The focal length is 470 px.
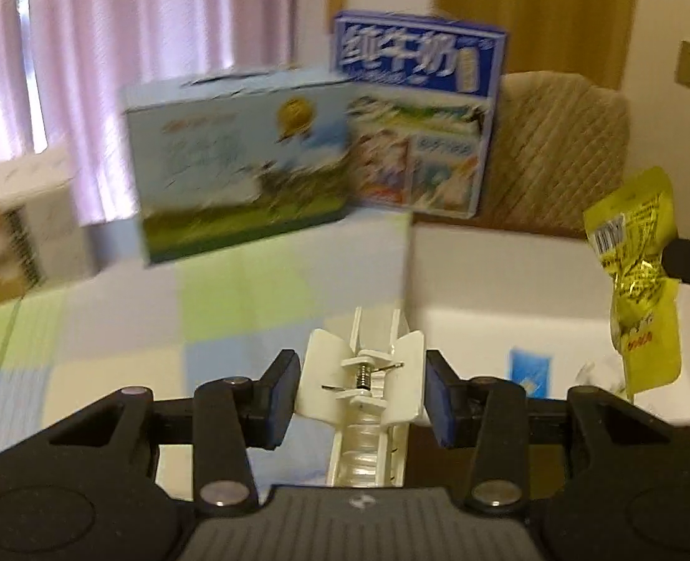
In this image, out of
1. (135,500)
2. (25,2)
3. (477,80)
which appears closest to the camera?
(135,500)

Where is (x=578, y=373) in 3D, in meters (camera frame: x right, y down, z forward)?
(0.240, 0.100, 0.431)

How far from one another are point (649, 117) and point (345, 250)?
73.0 cm

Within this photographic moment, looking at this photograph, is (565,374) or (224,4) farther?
(224,4)

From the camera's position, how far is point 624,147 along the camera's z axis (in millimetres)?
848

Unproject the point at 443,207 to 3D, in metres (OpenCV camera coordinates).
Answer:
(0.144, -0.107, 0.666)

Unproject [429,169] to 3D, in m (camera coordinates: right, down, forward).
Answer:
(0.119, -0.156, 0.637)

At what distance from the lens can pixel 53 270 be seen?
48.4 cm

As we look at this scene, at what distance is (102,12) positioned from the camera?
1070 millimetres

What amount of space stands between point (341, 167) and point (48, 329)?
0.419m

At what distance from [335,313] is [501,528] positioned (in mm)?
449

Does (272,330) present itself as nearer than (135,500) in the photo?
No

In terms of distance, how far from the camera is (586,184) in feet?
2.792

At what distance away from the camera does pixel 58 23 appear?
1027 mm

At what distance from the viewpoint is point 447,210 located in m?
0.667

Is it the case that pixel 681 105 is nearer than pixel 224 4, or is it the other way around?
pixel 681 105

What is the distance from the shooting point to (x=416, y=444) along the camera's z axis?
0.264 meters

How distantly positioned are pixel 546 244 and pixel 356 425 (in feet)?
1.216

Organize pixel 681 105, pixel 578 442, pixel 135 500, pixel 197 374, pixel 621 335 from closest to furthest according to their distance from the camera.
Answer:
1. pixel 135 500
2. pixel 578 442
3. pixel 621 335
4. pixel 197 374
5. pixel 681 105

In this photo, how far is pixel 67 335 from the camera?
442 mm

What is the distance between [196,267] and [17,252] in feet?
0.746

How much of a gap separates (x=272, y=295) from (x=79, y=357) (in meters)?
0.227

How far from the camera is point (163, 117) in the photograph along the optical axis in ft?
1.477
